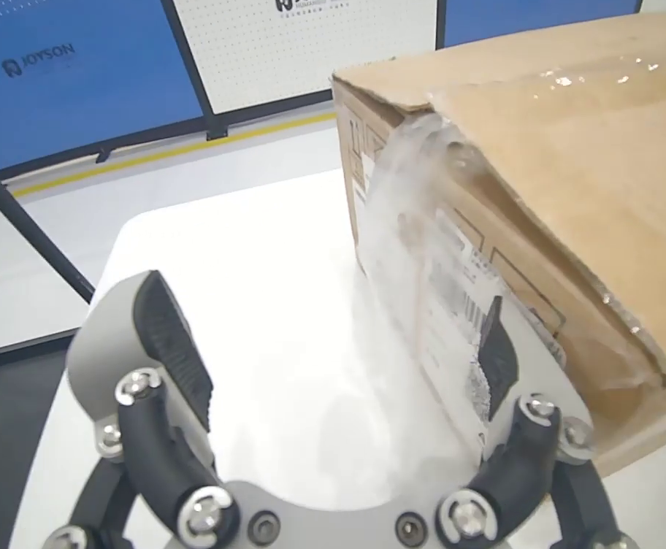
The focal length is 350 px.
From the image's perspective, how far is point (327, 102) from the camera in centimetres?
237.3

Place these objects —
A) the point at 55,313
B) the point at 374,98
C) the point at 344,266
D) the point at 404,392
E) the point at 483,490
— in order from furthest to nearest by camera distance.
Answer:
the point at 55,313 → the point at 344,266 → the point at 404,392 → the point at 374,98 → the point at 483,490

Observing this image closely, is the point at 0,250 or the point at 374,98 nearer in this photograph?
the point at 374,98

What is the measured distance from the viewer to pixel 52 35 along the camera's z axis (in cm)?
173.9

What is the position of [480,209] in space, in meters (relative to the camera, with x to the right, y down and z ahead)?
(0.051, -0.023, 0.121)

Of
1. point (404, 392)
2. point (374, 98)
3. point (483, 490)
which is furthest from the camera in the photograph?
point (404, 392)

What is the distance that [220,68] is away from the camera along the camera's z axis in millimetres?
2067

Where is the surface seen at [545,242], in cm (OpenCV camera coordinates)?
(6.2, -1.0, 10.1)

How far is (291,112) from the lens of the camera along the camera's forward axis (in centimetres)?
239.4

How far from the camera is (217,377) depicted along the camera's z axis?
0.884 feet

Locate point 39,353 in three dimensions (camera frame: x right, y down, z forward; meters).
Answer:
(-0.553, 0.148, 0.634)

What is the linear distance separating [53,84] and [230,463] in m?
2.53

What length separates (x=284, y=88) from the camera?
223.6cm

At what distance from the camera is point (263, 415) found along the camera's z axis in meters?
0.24

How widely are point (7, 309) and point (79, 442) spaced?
1.60m

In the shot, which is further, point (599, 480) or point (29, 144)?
point (29, 144)

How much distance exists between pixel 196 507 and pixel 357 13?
8.289 ft

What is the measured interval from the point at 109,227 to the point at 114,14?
43.97 inches

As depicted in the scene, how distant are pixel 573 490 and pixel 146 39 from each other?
248.0 centimetres

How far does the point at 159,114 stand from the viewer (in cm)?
214.7

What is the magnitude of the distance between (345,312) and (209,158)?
6.862 ft

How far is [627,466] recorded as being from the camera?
18.2 cm

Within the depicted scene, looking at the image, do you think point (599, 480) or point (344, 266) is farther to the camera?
point (344, 266)
